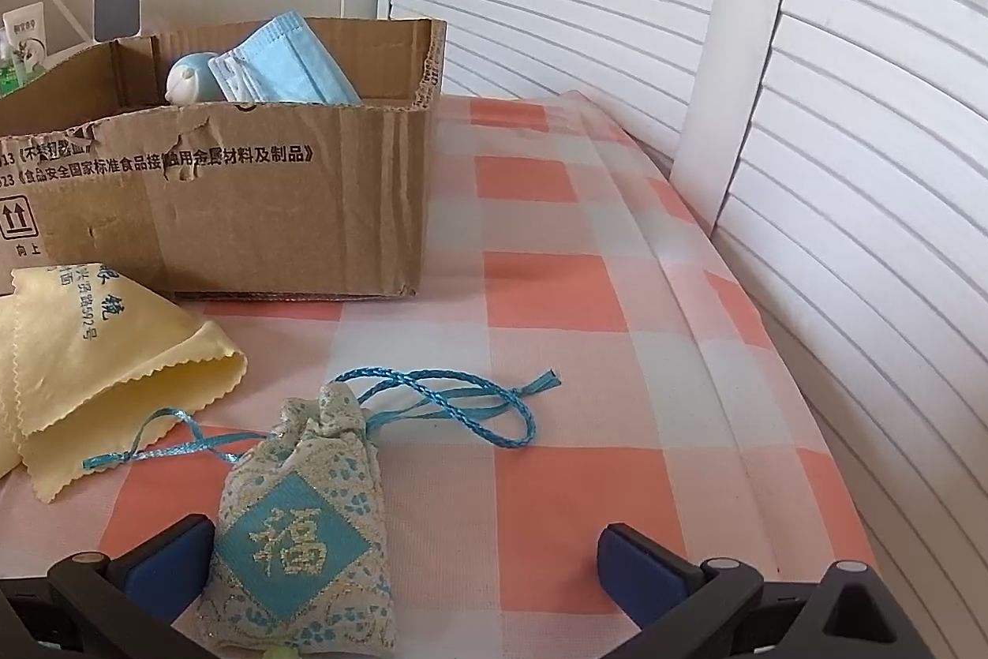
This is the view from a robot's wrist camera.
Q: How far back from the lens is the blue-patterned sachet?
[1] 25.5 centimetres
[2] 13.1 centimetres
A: 2
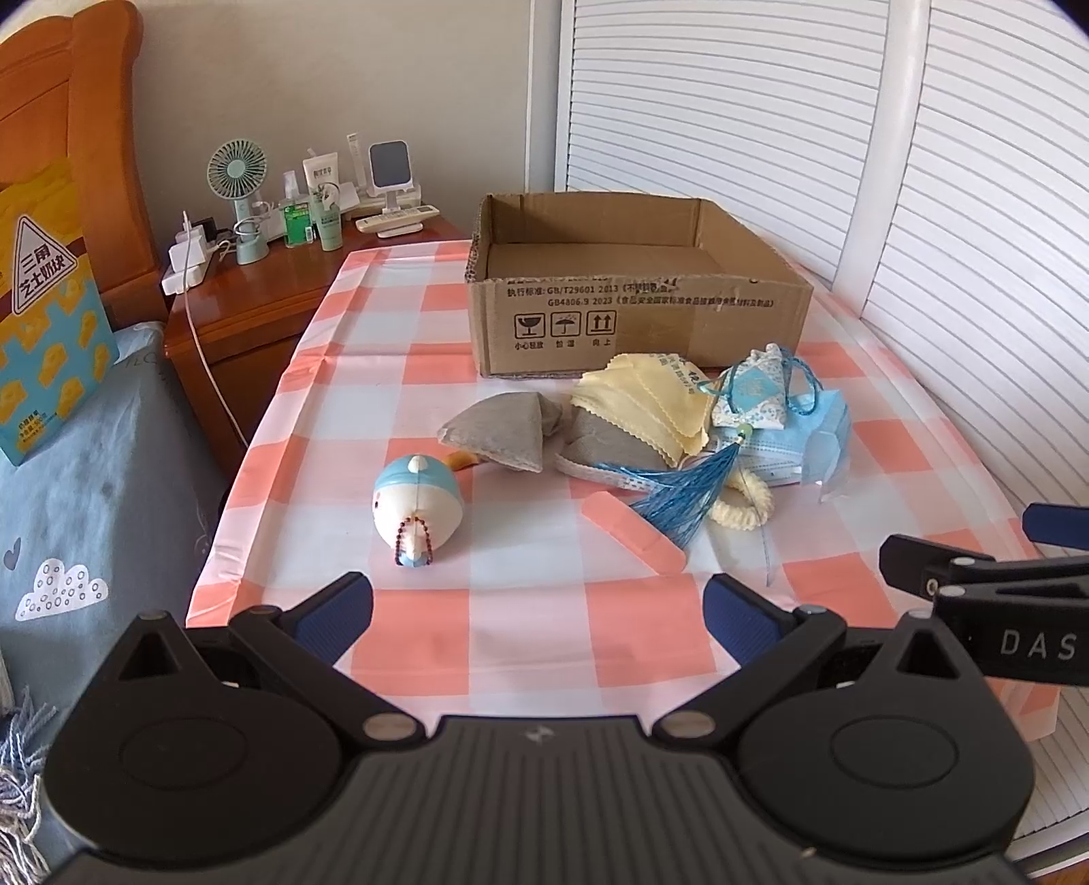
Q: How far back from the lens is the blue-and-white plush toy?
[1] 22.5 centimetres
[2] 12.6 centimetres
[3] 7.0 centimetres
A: 1
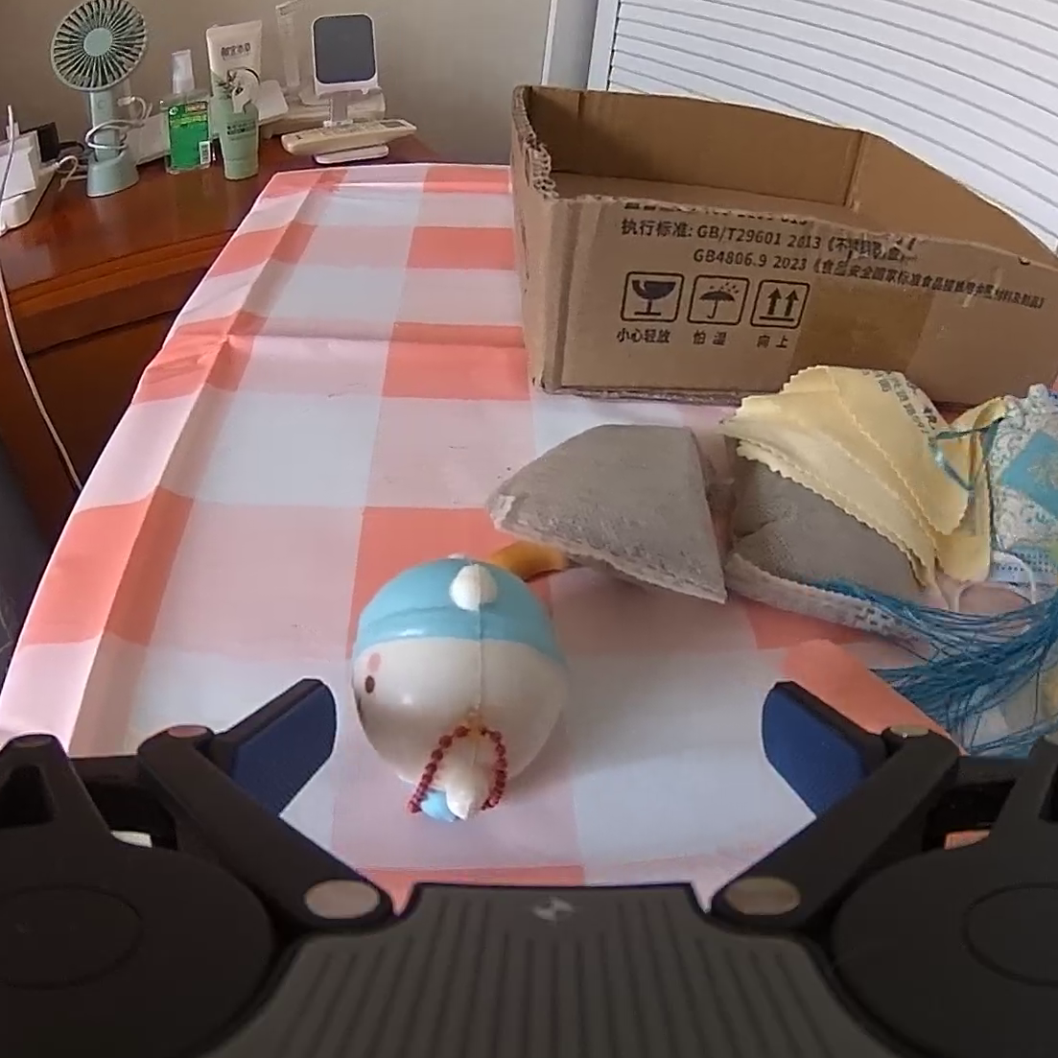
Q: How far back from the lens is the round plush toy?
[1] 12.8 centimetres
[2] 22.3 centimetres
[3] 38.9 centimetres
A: 1
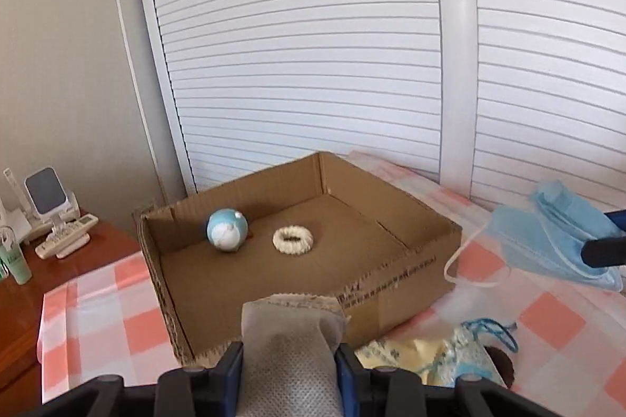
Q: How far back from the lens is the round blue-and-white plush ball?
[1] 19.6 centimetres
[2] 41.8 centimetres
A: 2
